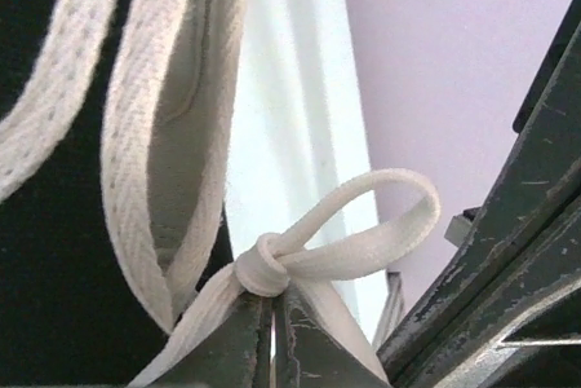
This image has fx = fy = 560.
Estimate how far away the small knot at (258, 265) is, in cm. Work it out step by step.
Physical size ≈ 1.1 cm
Opposite edges: (253, 247), (268, 296)
Size in pixels = √((268 − 253)² + (296 − 247)²) = 51 px
Depth = focal length × physical size ÷ size in pixels = 560 × 1.1 ÷ 51 = 12.1 cm
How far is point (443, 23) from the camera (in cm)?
66.7
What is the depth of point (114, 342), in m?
0.094
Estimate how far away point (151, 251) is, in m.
0.092
